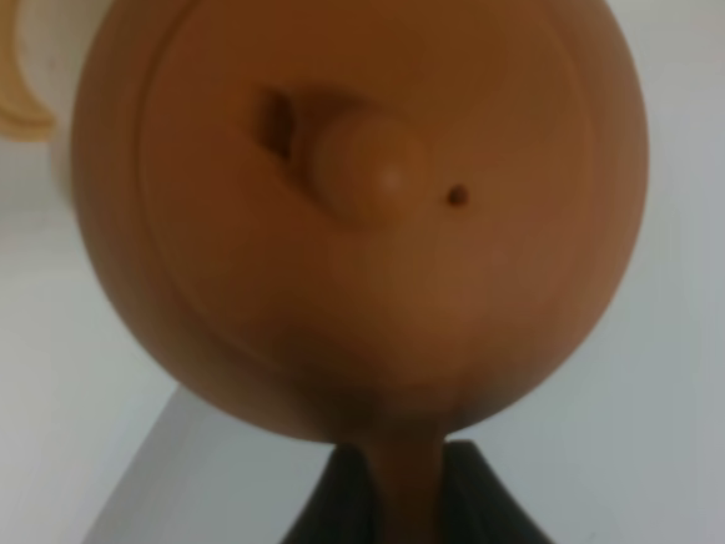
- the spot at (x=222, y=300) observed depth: 10.8 centimeters.
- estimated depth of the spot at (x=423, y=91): 10.9 centimeters.
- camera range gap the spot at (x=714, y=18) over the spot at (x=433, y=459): 24.2 centimeters.
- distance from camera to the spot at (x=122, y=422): 37.8 centimeters.
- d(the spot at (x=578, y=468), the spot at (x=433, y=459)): 31.5 centimeters.
